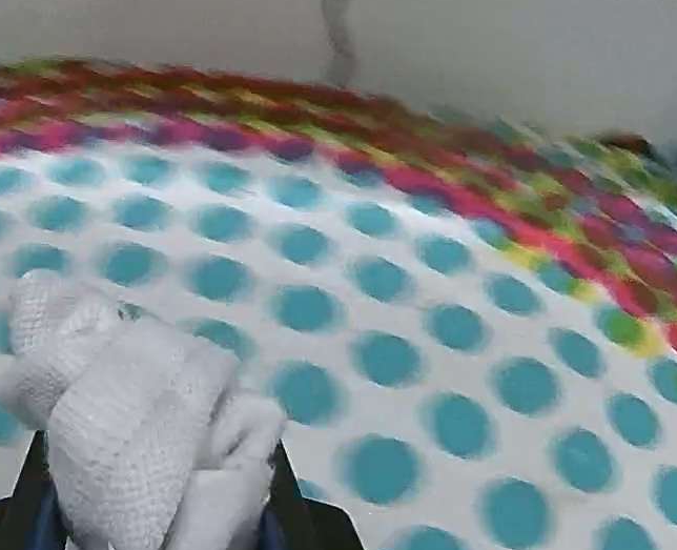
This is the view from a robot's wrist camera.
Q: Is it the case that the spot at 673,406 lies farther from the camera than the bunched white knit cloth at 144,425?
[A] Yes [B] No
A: [A] Yes
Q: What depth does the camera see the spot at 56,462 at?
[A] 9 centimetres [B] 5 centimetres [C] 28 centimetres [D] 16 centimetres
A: [A] 9 centimetres
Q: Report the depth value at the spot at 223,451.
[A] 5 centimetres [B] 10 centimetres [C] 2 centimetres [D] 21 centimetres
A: [B] 10 centimetres
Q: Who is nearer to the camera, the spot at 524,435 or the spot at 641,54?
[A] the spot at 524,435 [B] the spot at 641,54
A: [A] the spot at 524,435
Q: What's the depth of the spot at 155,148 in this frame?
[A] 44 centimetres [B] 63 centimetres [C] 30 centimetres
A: [C] 30 centimetres
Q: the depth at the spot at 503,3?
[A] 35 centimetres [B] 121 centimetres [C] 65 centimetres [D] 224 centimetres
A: [A] 35 centimetres
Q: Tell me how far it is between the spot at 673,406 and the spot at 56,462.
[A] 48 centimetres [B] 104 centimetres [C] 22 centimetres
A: [C] 22 centimetres
